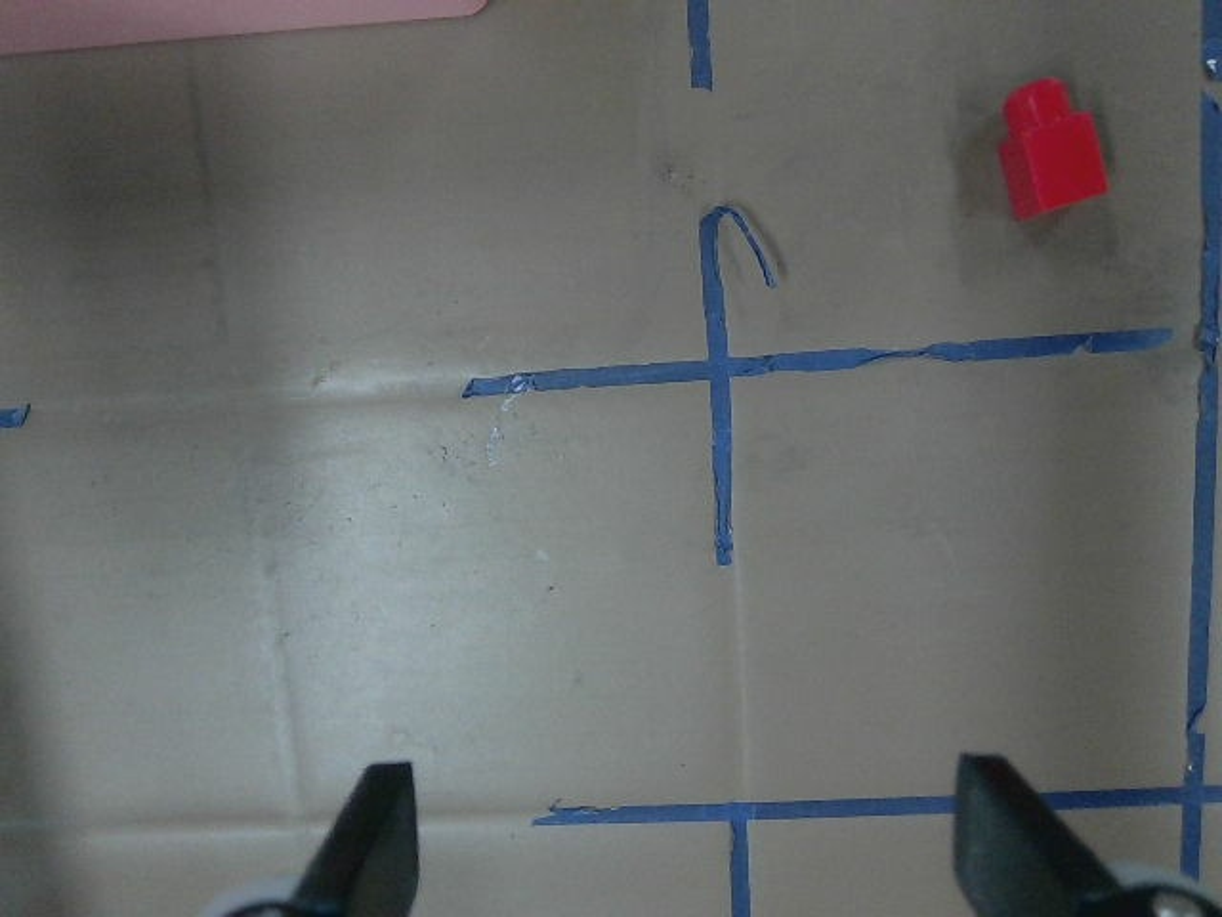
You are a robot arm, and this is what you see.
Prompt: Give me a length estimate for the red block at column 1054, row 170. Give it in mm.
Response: 56 mm

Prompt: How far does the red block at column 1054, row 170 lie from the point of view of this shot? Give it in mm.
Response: 394 mm

